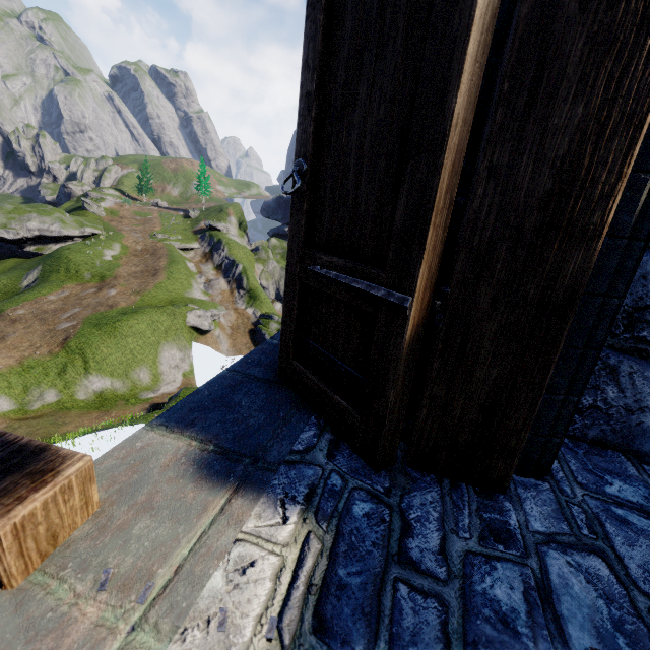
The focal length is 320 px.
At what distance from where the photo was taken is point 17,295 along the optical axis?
1551 inches

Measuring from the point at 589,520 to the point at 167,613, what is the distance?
1333mm

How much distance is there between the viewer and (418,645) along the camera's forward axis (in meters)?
0.73

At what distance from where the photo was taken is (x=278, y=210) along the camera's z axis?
243ft

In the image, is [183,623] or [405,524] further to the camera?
[405,524]

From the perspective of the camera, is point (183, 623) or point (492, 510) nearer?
point (183, 623)

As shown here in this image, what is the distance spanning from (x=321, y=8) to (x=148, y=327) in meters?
38.7

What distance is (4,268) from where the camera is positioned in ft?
149

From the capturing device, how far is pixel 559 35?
2.61 ft

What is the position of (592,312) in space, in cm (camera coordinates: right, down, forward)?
(87, -4, 106)

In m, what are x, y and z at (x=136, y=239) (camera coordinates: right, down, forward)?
(-30.96, -14.10, 53.41)

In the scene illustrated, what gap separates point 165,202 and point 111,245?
30.0 metres

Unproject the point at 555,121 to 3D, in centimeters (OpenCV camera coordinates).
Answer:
(60, -53, 84)

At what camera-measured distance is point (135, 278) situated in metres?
42.9

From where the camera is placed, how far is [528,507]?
3.77ft

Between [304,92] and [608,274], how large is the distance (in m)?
1.30

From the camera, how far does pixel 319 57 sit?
124cm

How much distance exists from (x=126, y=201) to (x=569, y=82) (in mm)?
81532

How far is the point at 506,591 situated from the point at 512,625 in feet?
0.26

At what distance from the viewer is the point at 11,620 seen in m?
0.68

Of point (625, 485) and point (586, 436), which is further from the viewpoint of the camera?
point (586, 436)

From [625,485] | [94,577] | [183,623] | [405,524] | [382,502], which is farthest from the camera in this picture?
[625,485]

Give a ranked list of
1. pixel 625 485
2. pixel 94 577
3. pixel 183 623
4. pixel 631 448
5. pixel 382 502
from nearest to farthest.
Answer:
pixel 183 623
pixel 94 577
pixel 382 502
pixel 625 485
pixel 631 448
